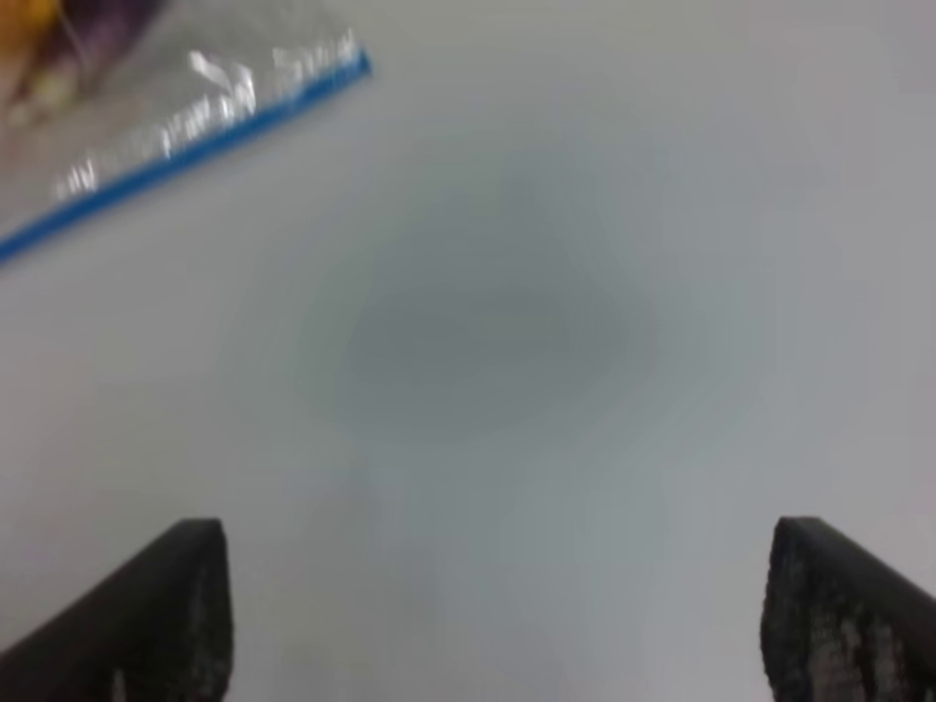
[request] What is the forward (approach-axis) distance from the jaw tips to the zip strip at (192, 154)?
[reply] 37.3 cm along the approach axis.
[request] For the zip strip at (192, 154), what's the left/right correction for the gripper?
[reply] Maybe 14.6 cm to the left.
